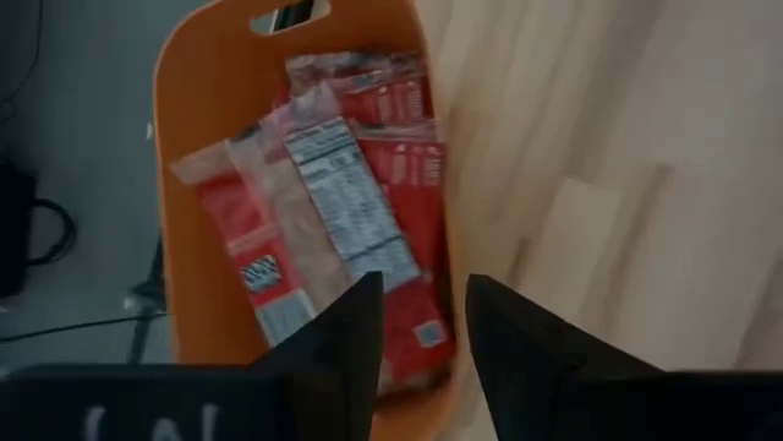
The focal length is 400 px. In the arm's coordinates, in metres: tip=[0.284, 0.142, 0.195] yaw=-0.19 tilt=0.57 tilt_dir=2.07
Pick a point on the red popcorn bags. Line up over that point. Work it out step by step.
Red popcorn bags: pixel (392, 173)
Spot straight below the gripper: (511, 269)
Gap right in the picture ≈ -0.056 m
Gap up in the picture ≈ 0.058 m
Picture right, in the arm's axes = (cos(yaw), sin(yaw)) = (cos(-0.19), sin(-0.19)) = (0.982, -0.189)
Picture up, in the arm's axes = (-sin(yaw), cos(yaw)) = (0.189, 0.982)
Move = gap right · picture right + gap up · picture up = -0.056 · (0.982, -0.189) + 0.058 · (0.189, 0.982) = (-0.044, 0.068) m
Goal = tip + move = (0.284, 0.142) + (-0.044, 0.068) = (0.240, 0.210) m
Length of the move = √((-0.044)² + 0.068²) = 0.081 m
Lined up to begin with (within 0.02 m)? 0.081 ≥ 0.02, so no
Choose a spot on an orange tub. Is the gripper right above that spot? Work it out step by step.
Orange tub: pixel (185, 123)
Spot straight below the gripper: (511, 269)
Gap right in the picture ≈ -0.194 m
Gap up in the picture ≈ 0.100 m
Picture right, in the arm's axes = (cos(yaw), sin(yaw)) = (cos(-0.19), sin(-0.19)) = (0.982, -0.189)
Picture up, in the arm's axes = (-sin(yaw), cos(yaw)) = (0.189, 0.982)
Move = gap right · picture right + gap up · picture up = -0.194 · (0.982, -0.189) + 0.100 · (0.189, 0.982) = (-0.172, 0.135) m
Goal = tip + move = (0.284, 0.142) + (-0.172, 0.135) = (0.112, 0.277) m
Length of the move = √((-0.172)² + 0.135²) = 0.219 m
Lined up (within 0.02 m)? 0.219 ≥ 0.02, so no
